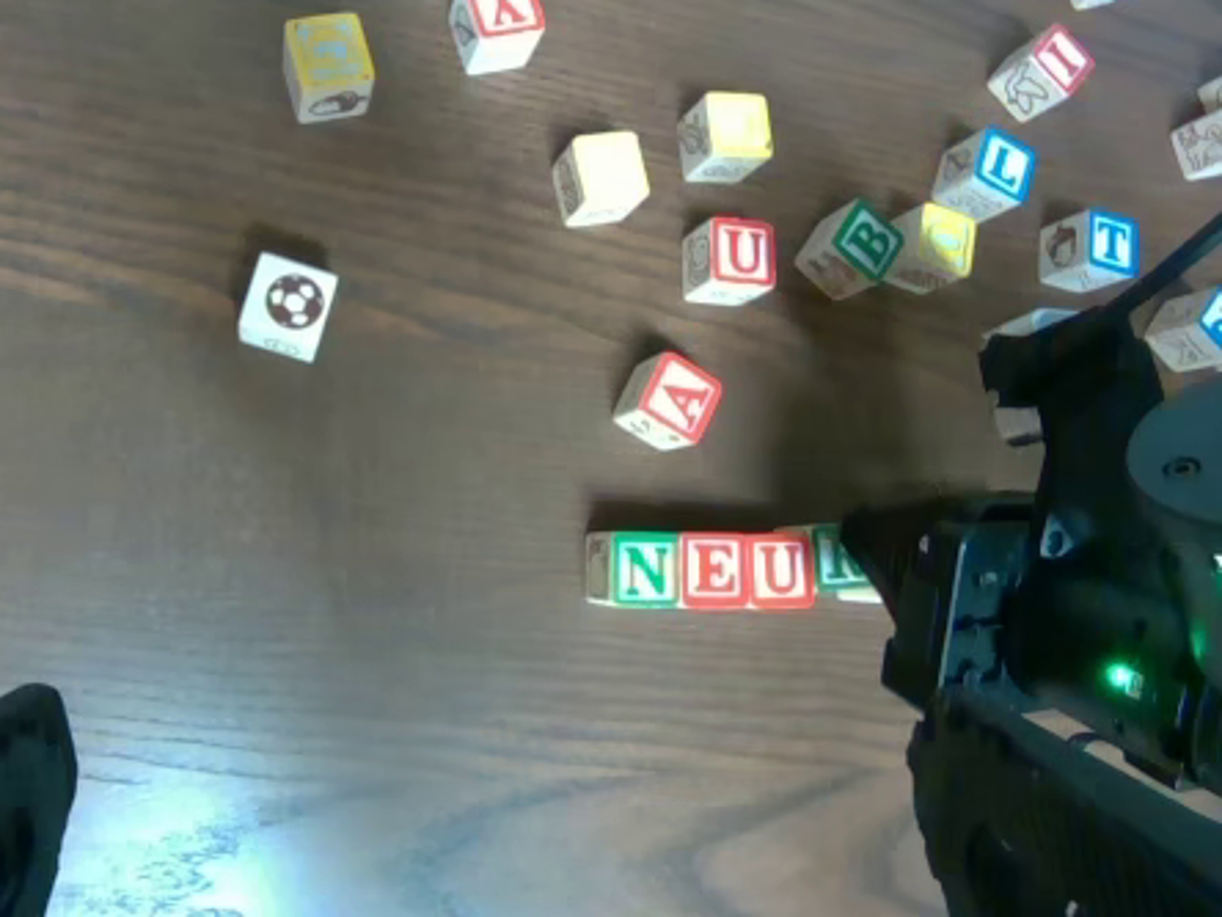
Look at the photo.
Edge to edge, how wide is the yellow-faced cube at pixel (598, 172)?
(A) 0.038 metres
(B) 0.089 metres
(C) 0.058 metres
A
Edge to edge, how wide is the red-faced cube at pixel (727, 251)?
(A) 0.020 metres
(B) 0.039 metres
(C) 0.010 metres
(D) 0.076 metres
B
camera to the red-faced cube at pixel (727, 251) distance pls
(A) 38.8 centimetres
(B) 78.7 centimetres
A
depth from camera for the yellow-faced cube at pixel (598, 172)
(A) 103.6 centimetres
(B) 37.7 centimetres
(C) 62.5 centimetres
B
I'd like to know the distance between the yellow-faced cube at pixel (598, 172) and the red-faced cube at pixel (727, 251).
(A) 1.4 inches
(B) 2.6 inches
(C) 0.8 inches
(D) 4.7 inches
B
